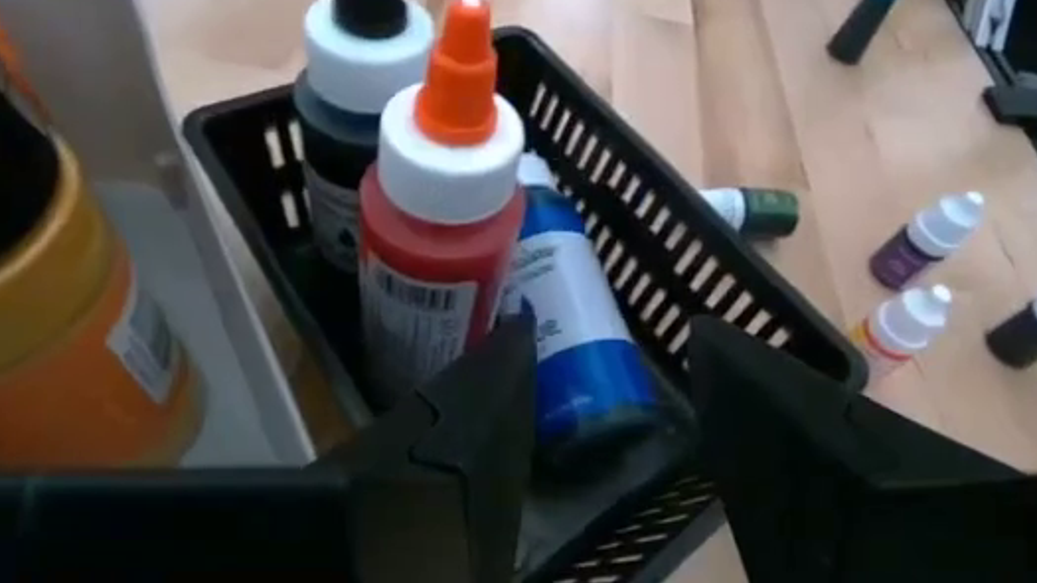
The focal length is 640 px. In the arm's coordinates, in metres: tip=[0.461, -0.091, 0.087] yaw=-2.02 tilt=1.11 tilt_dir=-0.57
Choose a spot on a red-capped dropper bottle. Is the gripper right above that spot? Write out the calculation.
Red-capped dropper bottle: pixel (441, 198)
Where the gripper would land: (523, 523)
Offset right in the picture ≈ -0.033 m
Offset up in the picture ≈ 0.023 m
Picture right, in the arm's axes = (cos(yaw), sin(yaw)) = (cos(-2.02), sin(-2.02)) = (-0.434, -0.901)
Picture up, in the arm's axes = (-sin(yaw), cos(yaw)) = (0.901, -0.434)
Move = offset right × picture right + offset up × picture up = -0.033 × (-0.434, -0.901) + 0.023 × (0.901, -0.434) = (0.035, 0.020) m
Goal = tip + move = (0.461, -0.091) + (0.035, 0.020) = (0.496, -0.071) m
Distance to move = √(0.035² + 0.020²) = 0.040 m
Lined up (within 0.02 m)? 0.040 ≥ 0.02, so no
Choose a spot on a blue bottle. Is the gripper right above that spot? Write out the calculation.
Blue bottle: pixel (595, 390)
Where the gripper would land: (523, 523)
Offset right in the picture ≈ 0.010 m
Offset up in the picture ≈ 0.018 m
Picture right, in the arm's axes = (cos(yaw), sin(yaw)) = (cos(-2.02), sin(-2.02)) = (-0.434, -0.901)
Picture up, in the arm's axes = (-sin(yaw), cos(yaw)) = (0.901, -0.434)
Move = offset right × picture right + offset up × picture up = 0.010 × (-0.434, -0.901) + 0.018 × (0.901, -0.434) = (0.012, -0.017) m
Goal = tip + move = (0.461, -0.091) + (0.012, -0.017) = (0.473, -0.108) m
Distance to move = √(0.012² + (-0.017)²) = 0.021 m
Lined up (within 0.02 m)? 0.021 ≥ 0.02, so no
